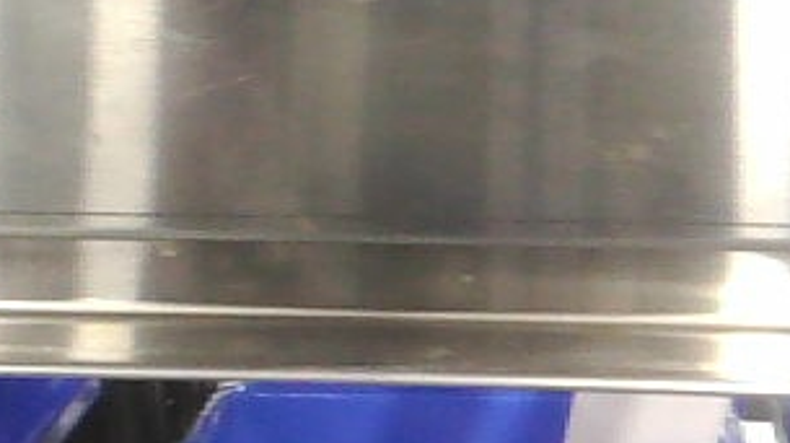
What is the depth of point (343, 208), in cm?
25.1
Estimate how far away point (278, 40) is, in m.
0.242
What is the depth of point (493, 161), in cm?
24.6
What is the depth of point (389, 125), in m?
0.246
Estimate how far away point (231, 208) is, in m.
0.251
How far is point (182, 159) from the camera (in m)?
0.250
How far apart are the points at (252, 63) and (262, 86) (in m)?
0.005
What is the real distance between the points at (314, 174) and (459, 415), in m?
0.634
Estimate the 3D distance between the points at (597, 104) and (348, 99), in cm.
4.8
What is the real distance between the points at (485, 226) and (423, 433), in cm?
64.0
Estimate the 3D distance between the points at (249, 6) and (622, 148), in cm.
7.6
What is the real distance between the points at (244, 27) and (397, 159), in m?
0.039
